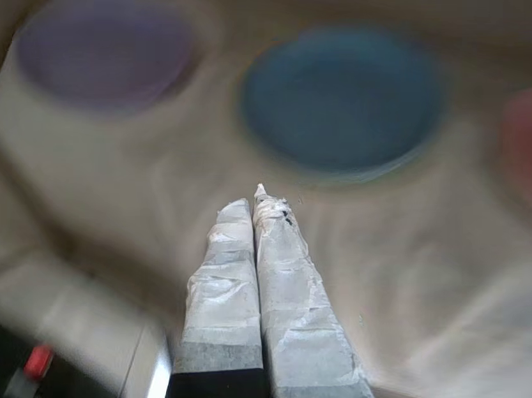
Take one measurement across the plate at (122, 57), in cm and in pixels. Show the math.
Real span ≈ 20.2 cm
Endpoints: (15, 57), (196, 57)
Span in pixels = 196 - 15 = 181 px
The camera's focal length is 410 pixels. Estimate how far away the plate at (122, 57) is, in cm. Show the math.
Depth = focal length · real span / span in pixels = 410 · 20.2 / 181 = 45.8 cm
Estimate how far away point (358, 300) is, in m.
0.38
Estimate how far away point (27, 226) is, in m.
0.70
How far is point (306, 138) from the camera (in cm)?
38.8
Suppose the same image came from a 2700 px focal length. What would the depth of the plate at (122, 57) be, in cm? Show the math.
Depth = focal length · real span / span in pixels = 2700 · 20.2 / 181 = 301.3 cm
